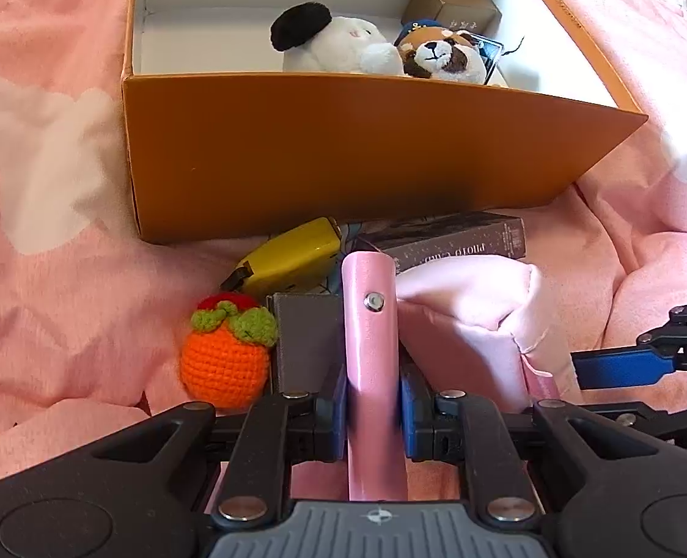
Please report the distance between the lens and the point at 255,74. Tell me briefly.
Estimated at 0.141 meters.
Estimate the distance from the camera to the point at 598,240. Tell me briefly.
The depth is 0.294 meters.
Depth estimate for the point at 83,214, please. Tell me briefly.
That's 0.186 meters.
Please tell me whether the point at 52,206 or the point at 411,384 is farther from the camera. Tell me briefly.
The more distant is the point at 52,206.
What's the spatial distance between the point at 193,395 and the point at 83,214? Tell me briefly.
That's roughly 0.097 meters.
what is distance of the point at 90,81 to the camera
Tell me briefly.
About 0.225 meters from the camera.
